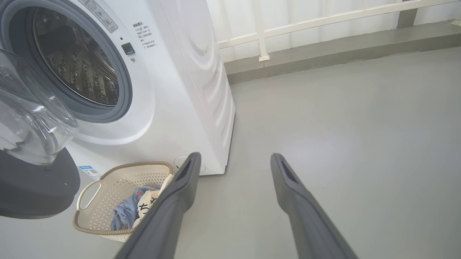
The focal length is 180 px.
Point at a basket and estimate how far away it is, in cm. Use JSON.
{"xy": [108, 186], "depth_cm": 62.5}
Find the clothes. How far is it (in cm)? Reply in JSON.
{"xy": [133, 208], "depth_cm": 54.7}
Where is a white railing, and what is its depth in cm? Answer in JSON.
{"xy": [325, 19], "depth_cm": 103.2}
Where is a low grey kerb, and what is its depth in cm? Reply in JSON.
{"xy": [342, 43], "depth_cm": 108.9}
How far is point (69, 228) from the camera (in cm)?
66.6
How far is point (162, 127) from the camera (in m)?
0.508
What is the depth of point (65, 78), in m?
0.576
